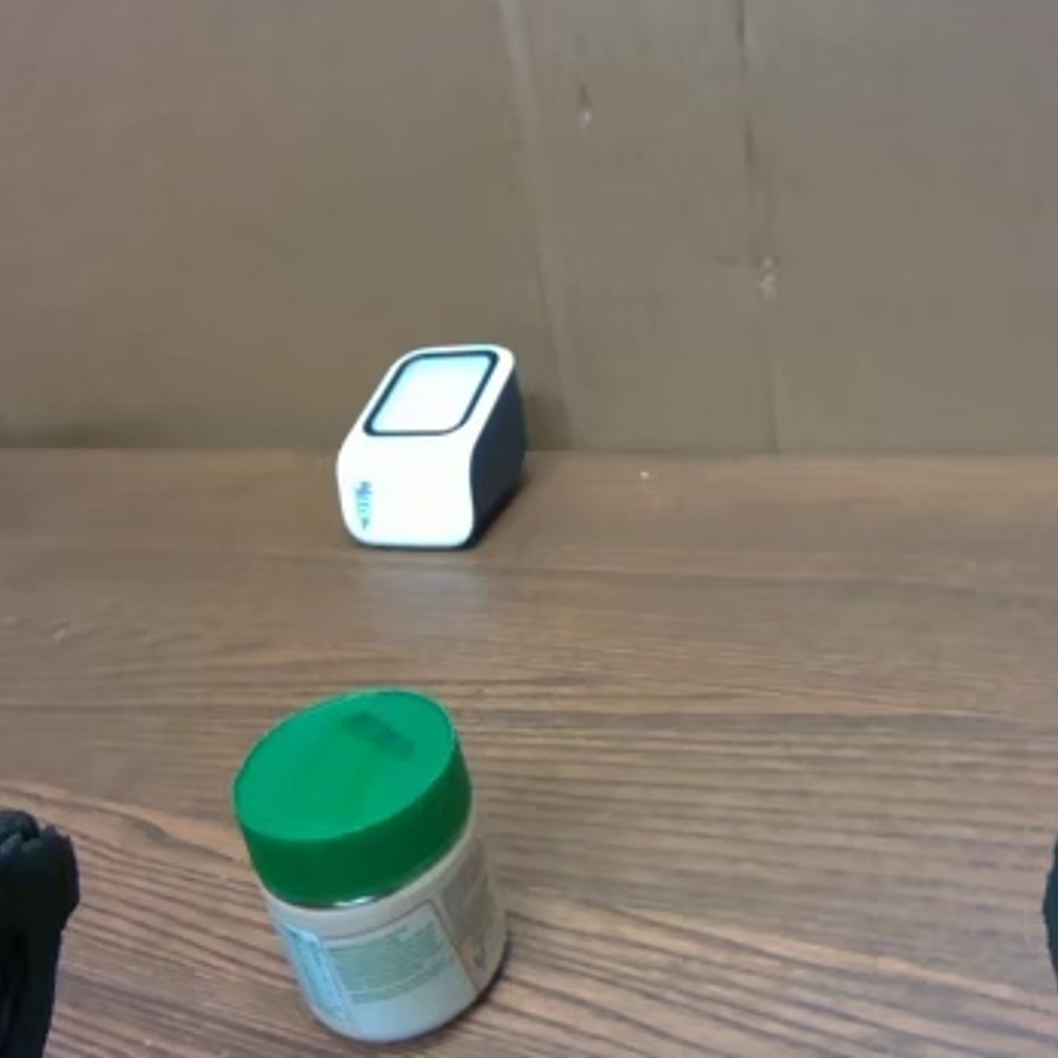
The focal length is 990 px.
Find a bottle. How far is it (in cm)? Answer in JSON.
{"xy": [352, 785], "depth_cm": 27.5}
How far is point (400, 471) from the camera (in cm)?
57.7
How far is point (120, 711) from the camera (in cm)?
48.4
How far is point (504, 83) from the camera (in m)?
0.61
